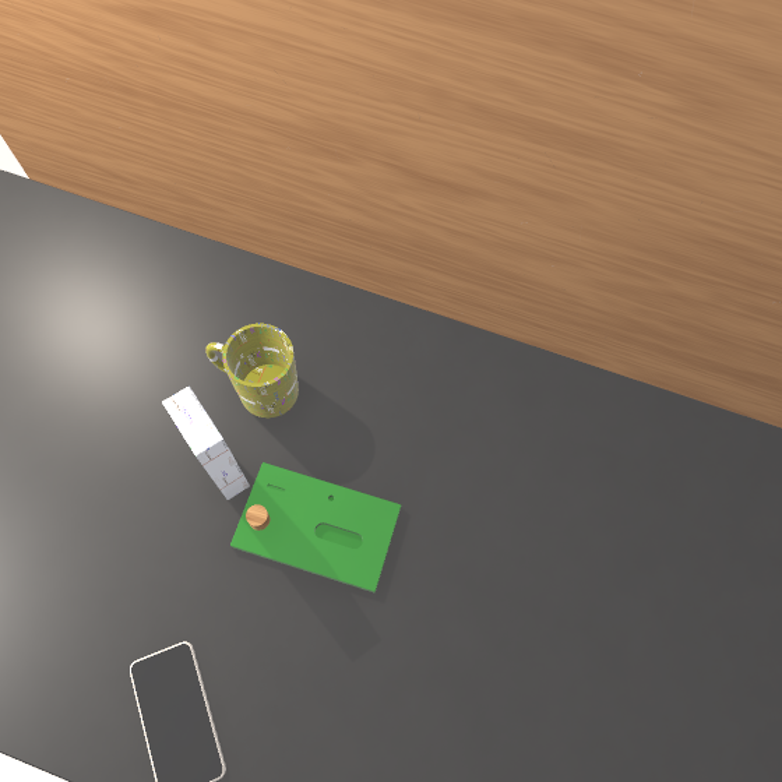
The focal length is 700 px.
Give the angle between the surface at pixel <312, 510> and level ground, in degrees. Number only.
0

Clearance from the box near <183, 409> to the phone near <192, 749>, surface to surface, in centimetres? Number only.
16.4

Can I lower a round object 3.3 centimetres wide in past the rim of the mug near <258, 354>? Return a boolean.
true

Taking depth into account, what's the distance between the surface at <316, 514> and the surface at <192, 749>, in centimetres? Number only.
27.5

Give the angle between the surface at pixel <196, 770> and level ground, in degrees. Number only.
0

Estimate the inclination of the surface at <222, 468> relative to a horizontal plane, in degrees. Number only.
90

